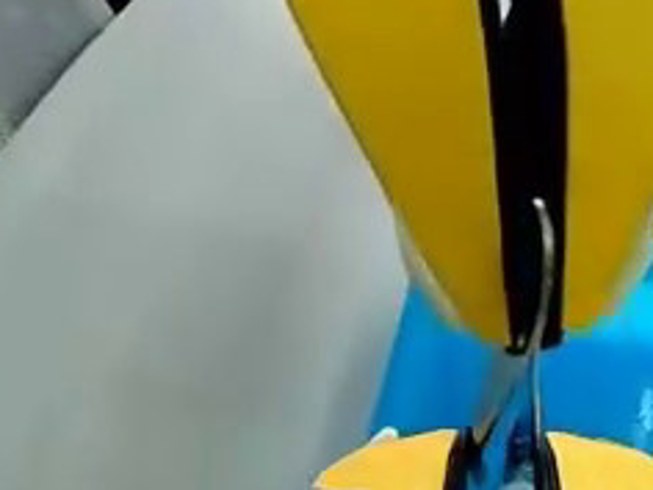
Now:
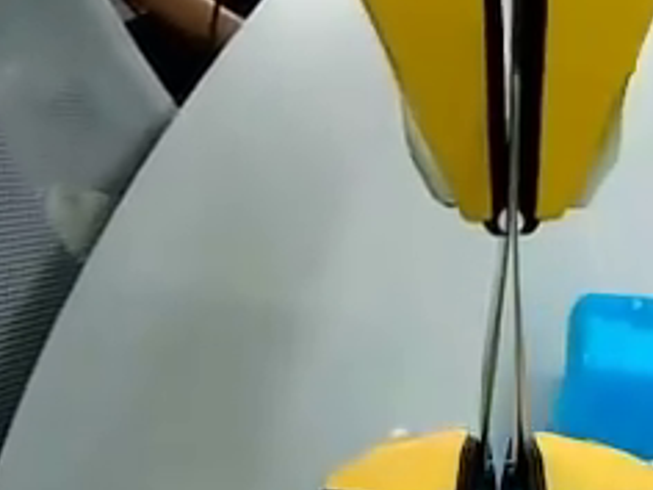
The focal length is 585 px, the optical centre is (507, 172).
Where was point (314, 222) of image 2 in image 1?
[215, 128]
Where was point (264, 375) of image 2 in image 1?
[126, 284]
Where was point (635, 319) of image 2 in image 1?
hidden
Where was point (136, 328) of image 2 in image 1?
[24, 229]
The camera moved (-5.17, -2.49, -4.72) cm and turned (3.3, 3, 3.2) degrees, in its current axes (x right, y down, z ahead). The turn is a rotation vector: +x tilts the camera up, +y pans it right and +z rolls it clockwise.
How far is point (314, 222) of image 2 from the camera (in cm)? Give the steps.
Same point in image 1: (215, 128)
Lens distortion: too large to triangulate
Depth ≈ 29.4 cm
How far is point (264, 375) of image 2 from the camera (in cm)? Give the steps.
Same point in image 1: (126, 284)
Lens distortion: too large to triangulate
Depth ≈ 23.0 cm
